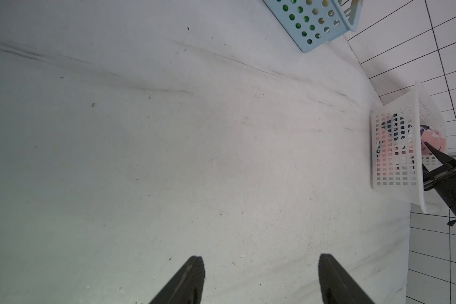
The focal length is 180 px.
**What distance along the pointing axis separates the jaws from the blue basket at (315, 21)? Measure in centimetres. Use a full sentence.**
Depth-wise, along the approach, the blue basket at (315, 21) lies in front of the fingers by 25.6 cm.

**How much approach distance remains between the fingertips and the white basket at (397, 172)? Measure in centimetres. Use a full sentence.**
Ignoring sideways offset, the white basket at (397, 172) is ahead of the fingertips along the gripper's axis by 27.9 cm.

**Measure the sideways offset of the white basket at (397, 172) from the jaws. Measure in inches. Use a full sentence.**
The lateral shift required before the jaws line up with the white basket at (397, 172) is 12.8 in right.

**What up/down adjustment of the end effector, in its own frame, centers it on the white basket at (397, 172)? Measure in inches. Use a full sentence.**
The up/down offset of the white basket at (397, 172) from the tool axis, in the gripper's frame, is 4.5 in down.

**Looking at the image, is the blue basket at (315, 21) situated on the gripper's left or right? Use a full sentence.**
To center on the blue basket at (315, 21), the arm must translate right.

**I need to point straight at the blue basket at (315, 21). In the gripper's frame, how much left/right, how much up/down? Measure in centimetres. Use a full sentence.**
Aligning the claw with the blue basket at (315, 21) in the gripper's own frame takes 9.5 cm right and 13.8 cm up.

